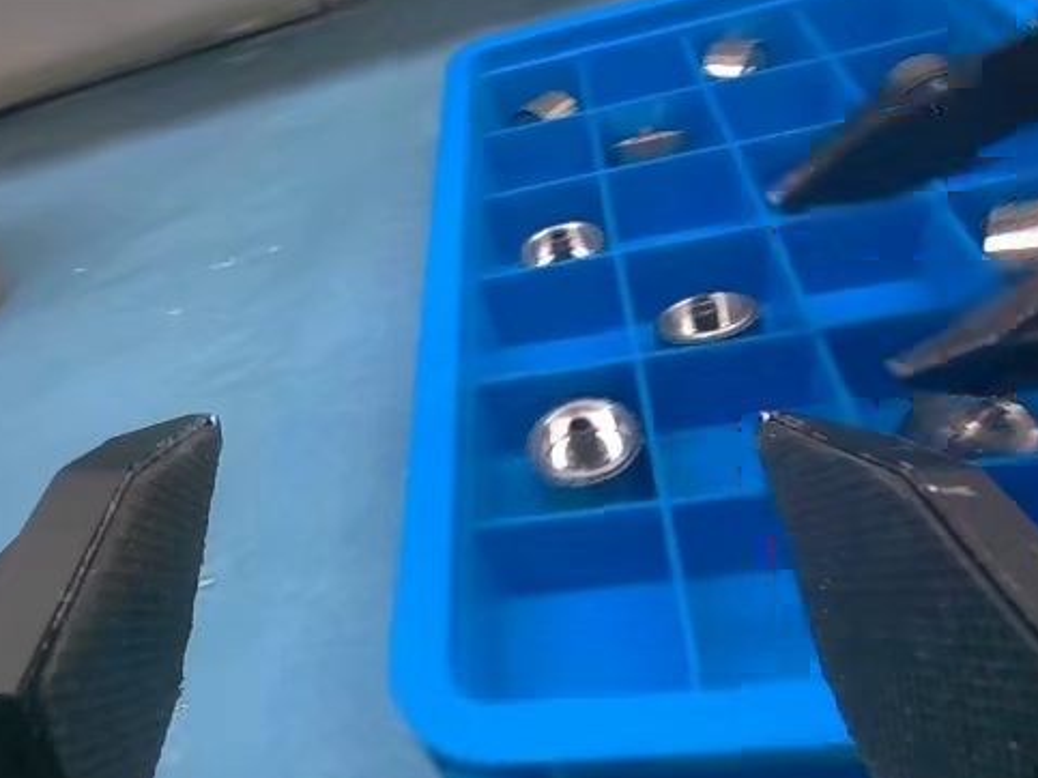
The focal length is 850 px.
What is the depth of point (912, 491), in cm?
7.5
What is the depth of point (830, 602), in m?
0.088
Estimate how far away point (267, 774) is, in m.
0.235
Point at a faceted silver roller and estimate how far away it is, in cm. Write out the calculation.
Location: (585, 439)
Endpoints: (529, 441), (641, 441)
Size in the image = 641 - 529 = 112 px
Real size ~ 3.2 cm
Distance = focal length * real size / size in the image = 850 * 3.2 / 112 = 24.3 cm
